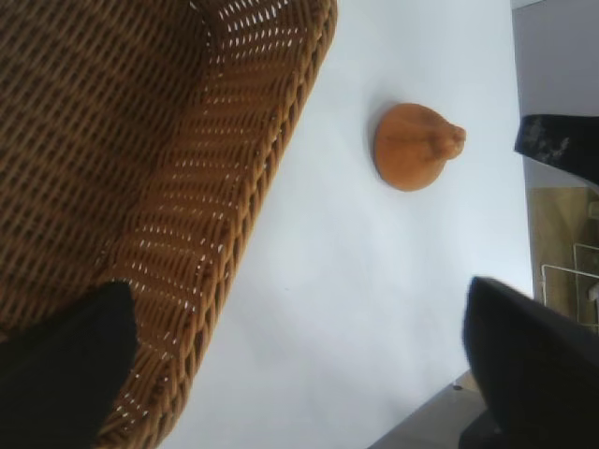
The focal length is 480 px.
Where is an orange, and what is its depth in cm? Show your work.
Pixel: (414, 146)
Edges: (390, 184), (435, 111)
Span in pixels = sqrt((435 - 390)**2 + (184 - 111)**2) = 86 px
True span ~ 8.0 cm
Depth = focal length * true span / span in pixels = 480 * 8.0 / 86 = 44.7 cm
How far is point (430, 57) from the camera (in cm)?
53.2
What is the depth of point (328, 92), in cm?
42.8
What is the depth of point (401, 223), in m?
0.499
